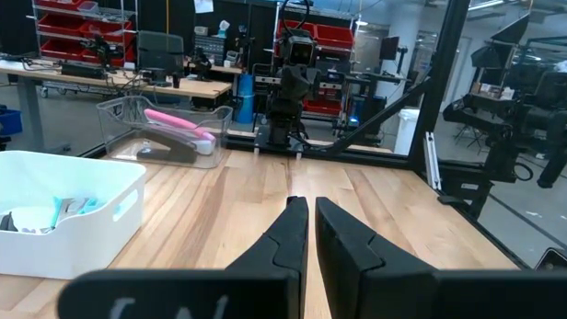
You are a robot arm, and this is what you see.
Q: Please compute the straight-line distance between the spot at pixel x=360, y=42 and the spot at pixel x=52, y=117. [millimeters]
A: They're about 4252 mm apart.
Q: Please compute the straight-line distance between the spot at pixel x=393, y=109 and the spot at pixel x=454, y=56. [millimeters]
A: They're about 177 mm apart.
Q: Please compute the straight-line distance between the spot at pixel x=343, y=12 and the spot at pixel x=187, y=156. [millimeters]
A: They're about 4695 mm apart.
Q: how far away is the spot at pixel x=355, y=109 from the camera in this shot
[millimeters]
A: 4416 mm from the camera.
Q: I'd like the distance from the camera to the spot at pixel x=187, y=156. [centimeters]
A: Close to 64.7 cm.
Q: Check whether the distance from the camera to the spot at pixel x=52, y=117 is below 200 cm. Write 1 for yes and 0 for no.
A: 0
